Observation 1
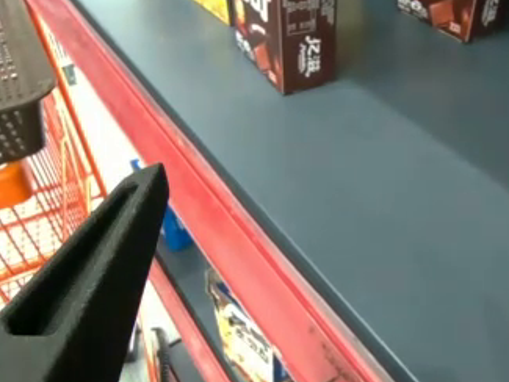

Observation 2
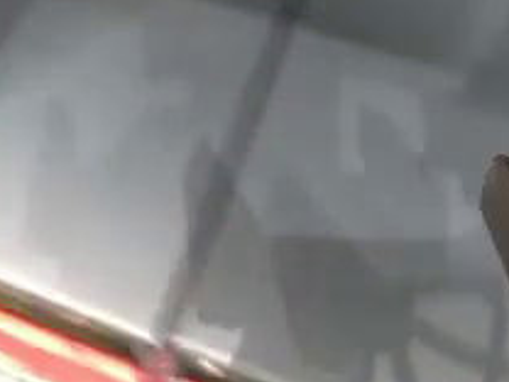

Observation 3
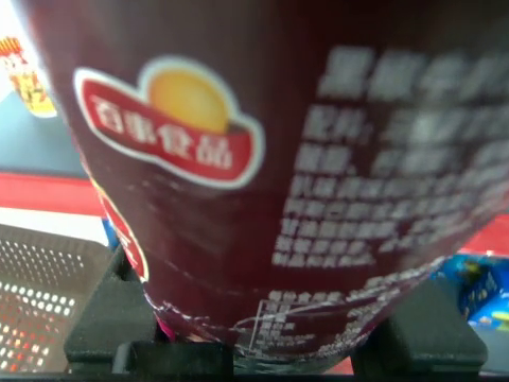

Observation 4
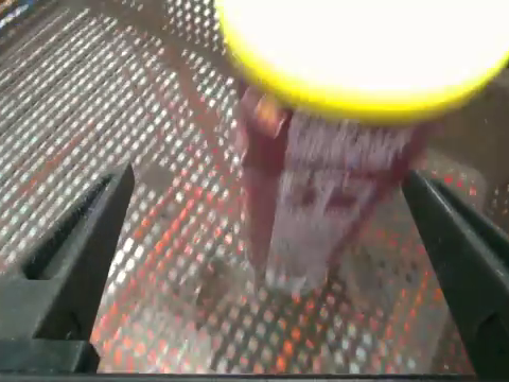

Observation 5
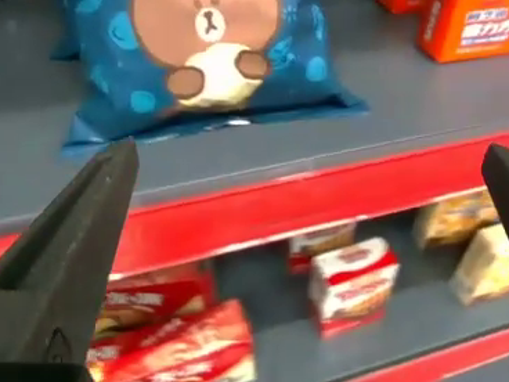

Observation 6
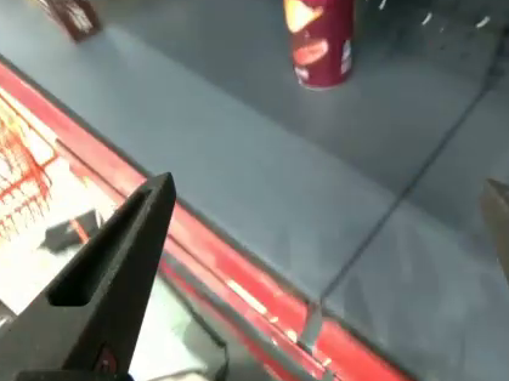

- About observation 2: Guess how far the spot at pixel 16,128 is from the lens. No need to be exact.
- 29 cm
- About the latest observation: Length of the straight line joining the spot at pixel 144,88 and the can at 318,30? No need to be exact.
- 22 cm
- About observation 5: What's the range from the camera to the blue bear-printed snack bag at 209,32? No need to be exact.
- 26 cm
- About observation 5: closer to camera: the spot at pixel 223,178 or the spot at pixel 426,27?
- The spot at pixel 223,178
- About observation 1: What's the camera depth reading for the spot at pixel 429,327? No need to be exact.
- 23 cm
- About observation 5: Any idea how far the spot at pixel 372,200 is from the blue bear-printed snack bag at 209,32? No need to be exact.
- 16 cm
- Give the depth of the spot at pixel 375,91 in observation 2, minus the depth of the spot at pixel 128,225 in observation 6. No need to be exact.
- 18 cm
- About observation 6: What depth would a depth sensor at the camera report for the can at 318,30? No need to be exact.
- 35 cm
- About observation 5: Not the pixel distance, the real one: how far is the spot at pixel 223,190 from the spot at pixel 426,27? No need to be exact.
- 23 cm
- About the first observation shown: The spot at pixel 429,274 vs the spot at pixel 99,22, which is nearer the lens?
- The spot at pixel 429,274
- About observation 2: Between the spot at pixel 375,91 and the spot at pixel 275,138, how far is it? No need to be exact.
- 4 cm
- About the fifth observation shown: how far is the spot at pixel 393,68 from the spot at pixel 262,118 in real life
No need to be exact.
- 13 cm
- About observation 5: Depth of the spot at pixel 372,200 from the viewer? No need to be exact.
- 31 cm
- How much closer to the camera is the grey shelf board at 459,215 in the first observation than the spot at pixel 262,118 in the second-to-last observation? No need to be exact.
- 5 cm
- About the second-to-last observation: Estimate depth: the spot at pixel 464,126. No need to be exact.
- 31 cm
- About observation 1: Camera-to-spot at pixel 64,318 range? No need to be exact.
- 9 cm
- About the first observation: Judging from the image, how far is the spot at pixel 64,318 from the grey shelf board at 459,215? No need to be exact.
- 23 cm
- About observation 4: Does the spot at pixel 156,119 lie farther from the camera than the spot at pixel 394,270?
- Yes
